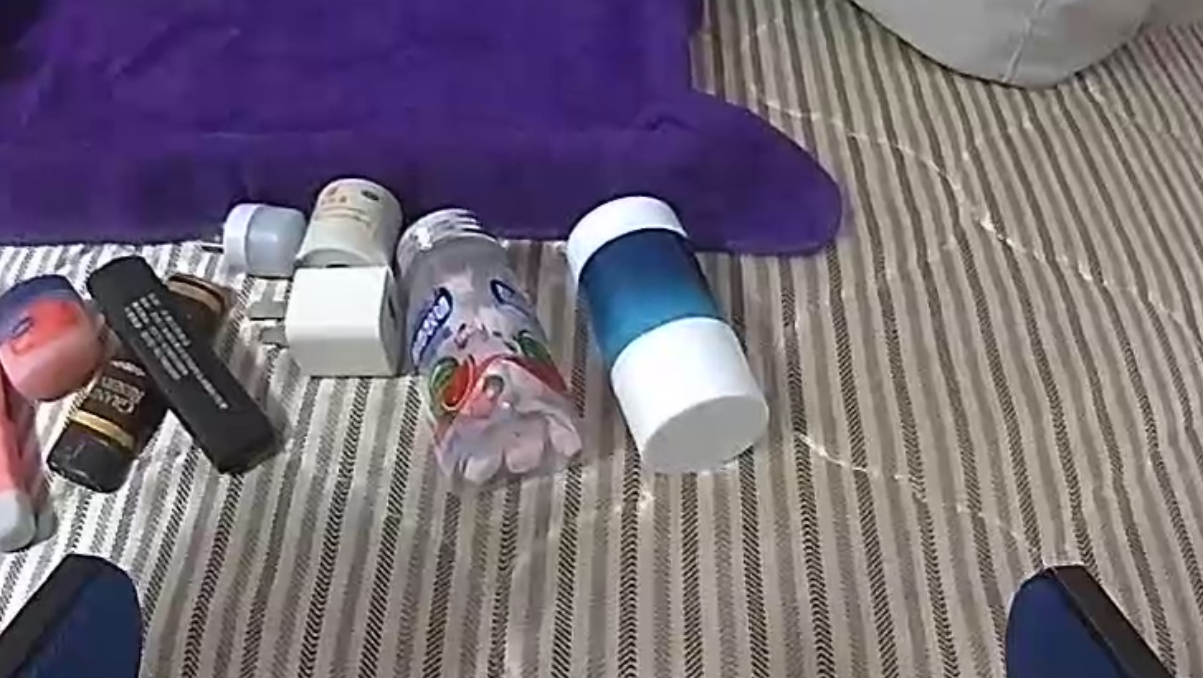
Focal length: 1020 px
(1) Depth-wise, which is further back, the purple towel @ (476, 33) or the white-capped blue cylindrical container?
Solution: the purple towel
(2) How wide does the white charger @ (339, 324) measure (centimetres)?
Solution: around 3.4 cm
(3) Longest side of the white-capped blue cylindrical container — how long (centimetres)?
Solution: around 8.1 cm
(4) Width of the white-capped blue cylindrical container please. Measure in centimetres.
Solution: around 3.3 cm
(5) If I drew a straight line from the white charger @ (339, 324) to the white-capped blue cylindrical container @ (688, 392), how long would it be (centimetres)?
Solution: around 10.0 cm
